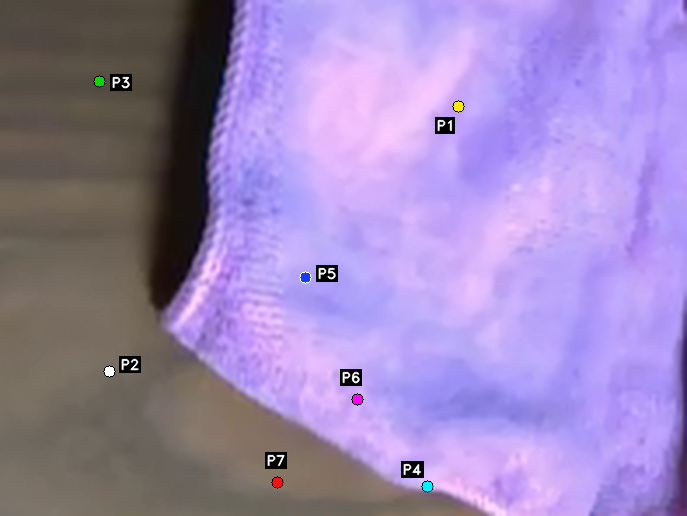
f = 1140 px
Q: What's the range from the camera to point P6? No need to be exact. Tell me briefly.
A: Maybe 0.25 metres.
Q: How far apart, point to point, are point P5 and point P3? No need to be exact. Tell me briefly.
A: They're about 0.06 metres apart.
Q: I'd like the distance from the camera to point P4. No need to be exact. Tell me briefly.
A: The depth is 0.28 metres.
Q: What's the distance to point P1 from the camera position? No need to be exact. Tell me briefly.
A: 0.27 metres.
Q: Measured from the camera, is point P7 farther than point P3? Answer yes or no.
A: Yes.
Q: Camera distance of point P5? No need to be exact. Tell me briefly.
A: About 0.25 metres.
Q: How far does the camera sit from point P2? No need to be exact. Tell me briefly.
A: About 0.22 metres.
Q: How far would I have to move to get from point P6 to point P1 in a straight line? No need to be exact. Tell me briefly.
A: It comes to 0.08 metres.
